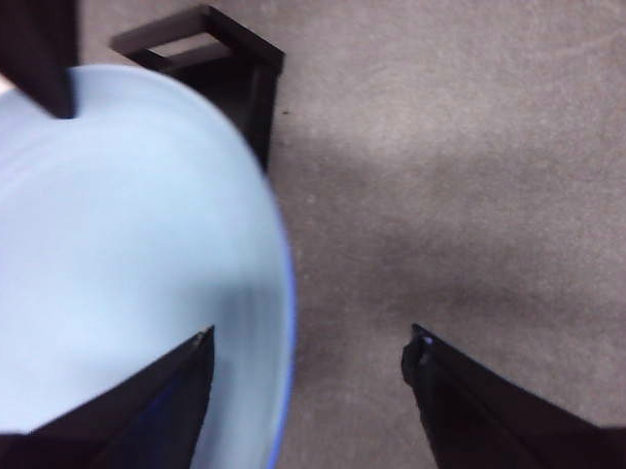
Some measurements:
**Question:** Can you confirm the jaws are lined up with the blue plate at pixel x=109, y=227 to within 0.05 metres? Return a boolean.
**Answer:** False

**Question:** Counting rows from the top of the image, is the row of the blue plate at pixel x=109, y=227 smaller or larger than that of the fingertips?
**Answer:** Smaller

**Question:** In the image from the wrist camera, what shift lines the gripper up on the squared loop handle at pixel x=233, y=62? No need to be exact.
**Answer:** Left: 0.06 metres, up: 0.08 metres

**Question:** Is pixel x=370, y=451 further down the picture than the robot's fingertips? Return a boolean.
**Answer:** True

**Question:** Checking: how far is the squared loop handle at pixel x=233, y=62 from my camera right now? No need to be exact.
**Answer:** Approx. 0.36 metres

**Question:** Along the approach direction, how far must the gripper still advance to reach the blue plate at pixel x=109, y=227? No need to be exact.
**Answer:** Approx. 0.06 metres

